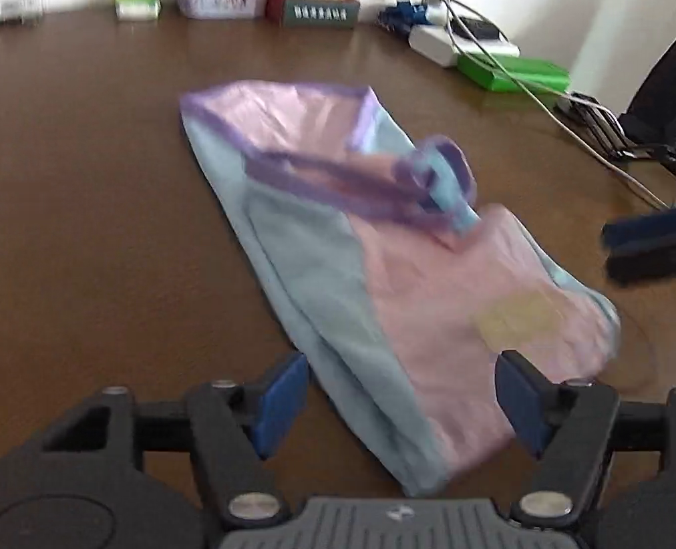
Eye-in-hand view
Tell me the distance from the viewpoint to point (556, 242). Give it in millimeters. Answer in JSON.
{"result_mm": 311}
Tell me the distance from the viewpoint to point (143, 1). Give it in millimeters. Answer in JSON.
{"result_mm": 475}
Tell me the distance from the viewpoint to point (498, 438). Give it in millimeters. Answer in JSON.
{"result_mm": 190}
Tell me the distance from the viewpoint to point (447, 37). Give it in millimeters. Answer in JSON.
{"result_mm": 537}
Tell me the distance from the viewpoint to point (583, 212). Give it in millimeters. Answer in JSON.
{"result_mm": 353}
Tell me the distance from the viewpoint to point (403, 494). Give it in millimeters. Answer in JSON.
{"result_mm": 171}
